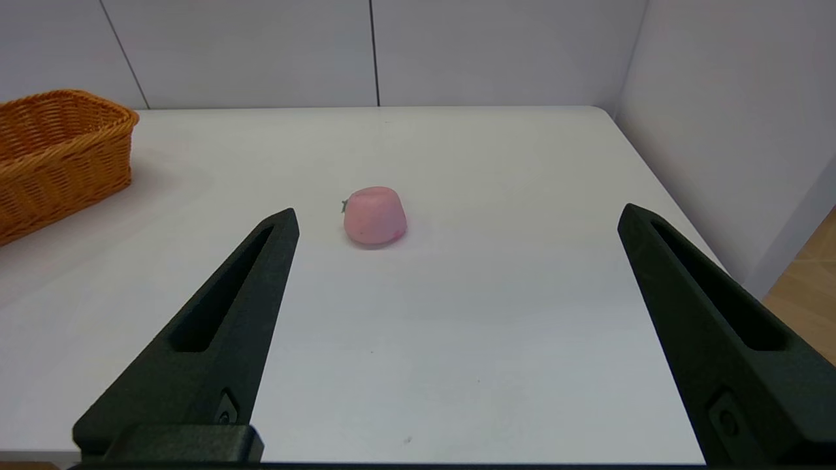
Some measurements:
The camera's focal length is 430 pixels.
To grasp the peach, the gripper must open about six centimetres.
